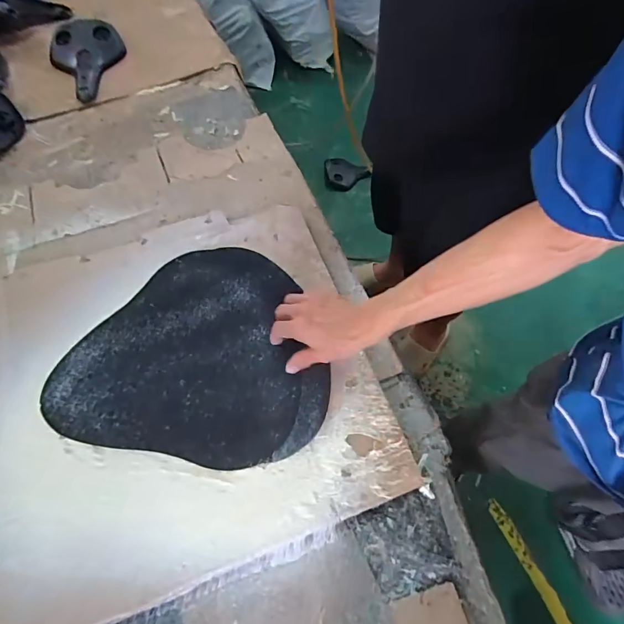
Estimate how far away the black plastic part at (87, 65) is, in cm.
105.0
